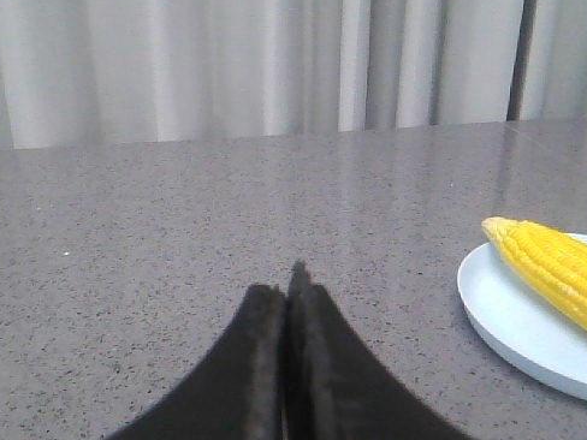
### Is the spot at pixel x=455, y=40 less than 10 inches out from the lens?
no

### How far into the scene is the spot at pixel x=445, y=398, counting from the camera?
34 centimeters

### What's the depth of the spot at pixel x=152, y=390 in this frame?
35 centimeters

